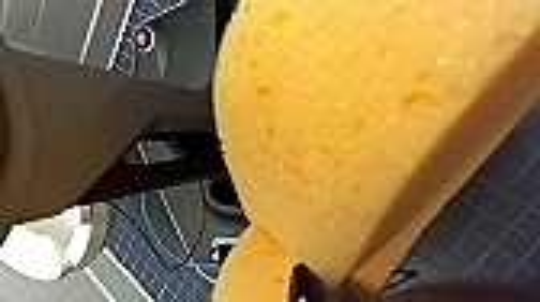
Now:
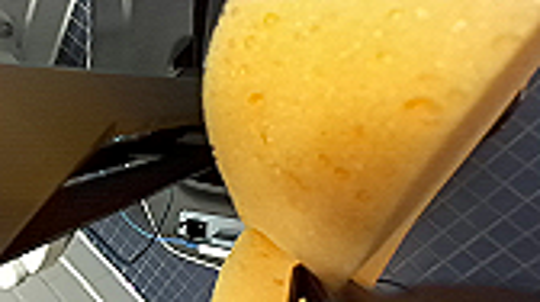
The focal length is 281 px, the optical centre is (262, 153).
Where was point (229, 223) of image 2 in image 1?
hidden
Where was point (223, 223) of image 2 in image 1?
hidden
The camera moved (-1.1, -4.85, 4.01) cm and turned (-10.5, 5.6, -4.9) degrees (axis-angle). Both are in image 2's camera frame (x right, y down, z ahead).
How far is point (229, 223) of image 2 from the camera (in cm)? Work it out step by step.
Match in image 1: hidden, so can't triangulate
Depth ≈ 43.5 cm
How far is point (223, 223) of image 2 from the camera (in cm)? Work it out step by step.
Match in image 1: hidden, so can't triangulate
Depth ≈ 43.8 cm
